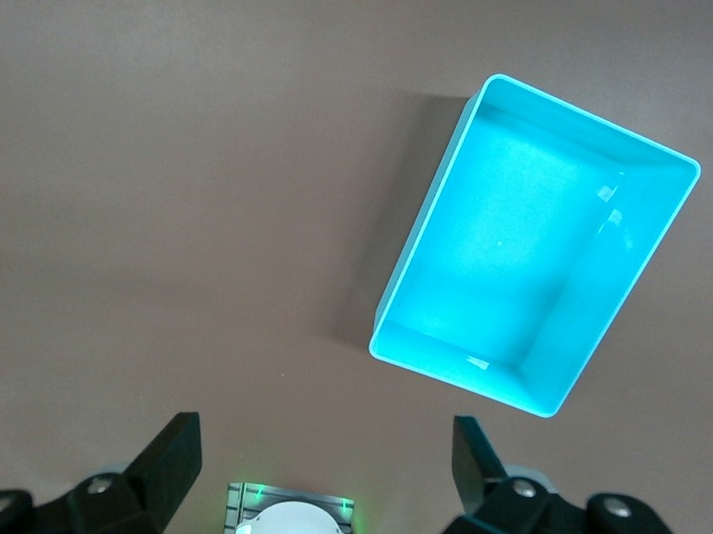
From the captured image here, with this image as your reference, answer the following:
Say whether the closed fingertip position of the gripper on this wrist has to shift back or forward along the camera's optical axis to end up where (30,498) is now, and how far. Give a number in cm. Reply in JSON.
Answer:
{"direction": "back", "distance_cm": 5.6}

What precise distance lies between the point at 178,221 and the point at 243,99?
0.568ft

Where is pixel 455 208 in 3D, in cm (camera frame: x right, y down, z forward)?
(12.0, -7.5, 54.0)

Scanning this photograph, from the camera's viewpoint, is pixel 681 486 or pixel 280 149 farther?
pixel 681 486

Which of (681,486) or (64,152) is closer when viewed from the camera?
(64,152)

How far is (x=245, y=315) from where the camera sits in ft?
1.91

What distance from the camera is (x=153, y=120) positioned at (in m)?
0.51

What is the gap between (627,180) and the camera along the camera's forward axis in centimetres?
50.6

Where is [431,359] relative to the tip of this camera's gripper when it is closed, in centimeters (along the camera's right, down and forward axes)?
(9.8, 5.0, 35.6)

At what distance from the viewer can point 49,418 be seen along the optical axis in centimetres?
62.9

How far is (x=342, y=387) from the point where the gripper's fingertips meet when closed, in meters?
0.46

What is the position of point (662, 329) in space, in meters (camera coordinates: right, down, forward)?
(0.415, 0.084, 0.584)

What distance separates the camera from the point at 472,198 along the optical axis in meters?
0.54

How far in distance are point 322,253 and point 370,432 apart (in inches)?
10.96

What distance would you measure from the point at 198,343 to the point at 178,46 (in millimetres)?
374

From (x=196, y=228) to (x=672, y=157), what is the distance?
524 millimetres

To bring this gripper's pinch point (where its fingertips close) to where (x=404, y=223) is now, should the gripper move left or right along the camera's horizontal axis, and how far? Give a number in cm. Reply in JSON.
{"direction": "right", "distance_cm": 6.9}

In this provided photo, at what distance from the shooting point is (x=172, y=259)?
0.56 m

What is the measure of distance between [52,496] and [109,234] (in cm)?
44.7

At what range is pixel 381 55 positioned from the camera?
0.49 meters

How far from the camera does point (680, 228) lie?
1.791ft

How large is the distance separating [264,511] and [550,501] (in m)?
0.67

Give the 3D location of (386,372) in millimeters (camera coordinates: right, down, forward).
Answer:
(38, 145, 605)

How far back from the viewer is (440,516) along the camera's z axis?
67.4cm

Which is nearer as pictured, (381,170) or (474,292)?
(381,170)
